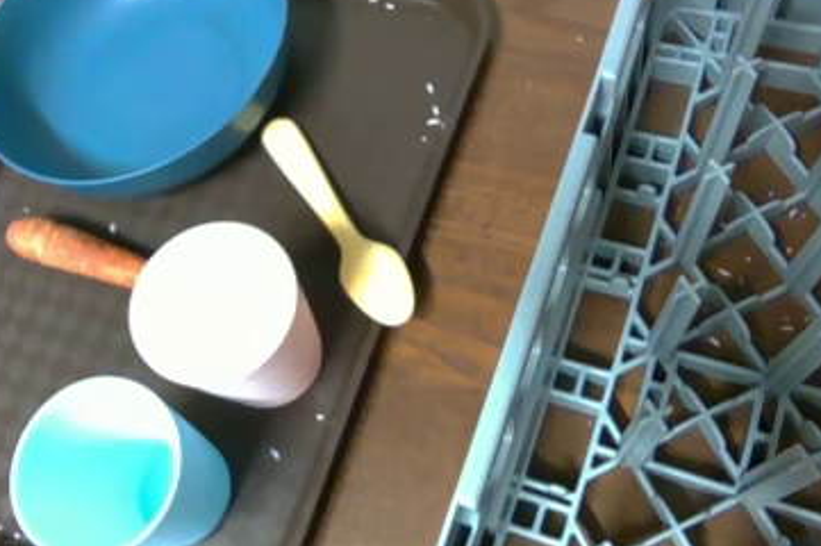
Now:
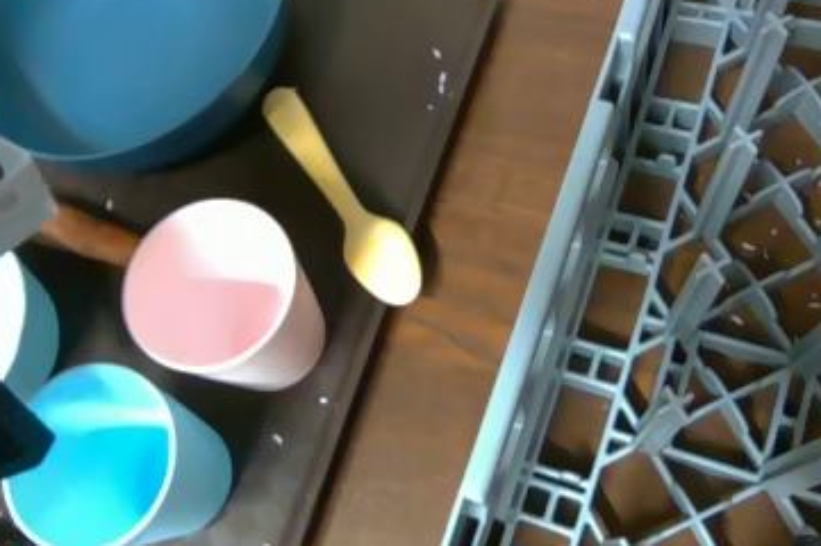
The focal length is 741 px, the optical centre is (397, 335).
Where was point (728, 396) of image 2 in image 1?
[706, 413]
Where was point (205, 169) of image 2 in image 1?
[208, 194]
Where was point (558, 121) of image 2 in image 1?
[545, 153]
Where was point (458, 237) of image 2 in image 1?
[449, 261]
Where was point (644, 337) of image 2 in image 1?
[627, 357]
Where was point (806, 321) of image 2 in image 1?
[778, 342]
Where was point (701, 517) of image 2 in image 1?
[681, 527]
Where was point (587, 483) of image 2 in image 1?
[573, 496]
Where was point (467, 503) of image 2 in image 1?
[460, 510]
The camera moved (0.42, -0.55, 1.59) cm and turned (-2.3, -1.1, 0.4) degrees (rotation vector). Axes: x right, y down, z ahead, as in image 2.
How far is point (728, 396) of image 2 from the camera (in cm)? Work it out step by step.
In image 1: (706, 413)
Lens distortion: small
Corrected for the turn = (706, 413) rotated by (2.3, 1.1, -0.4) degrees = (722, 381)
Disparity in y = 381 - 396 = -15 px
Pixels from centre = 381 - 335 = 46 px
Depth = (focal length * move down - pixels from centre * move ahead) / disparity = (741 * (-0.55) - 46 * 1.59) / (-15) = (-407.55 - 73.14) / (-15) = -480.69 / (-15) = 32.0 cm
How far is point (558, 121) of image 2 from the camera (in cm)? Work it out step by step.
In image 1: (545, 153)
Lens distortion: small
Corrected for the turn = (545, 153) rotated by (2.3, 1.1, -0.4) degrees = (560, 119)
Disparity in x = 560 - 558 = 2 px, too small to triangulate
Estimated depth: about 39.5 cm
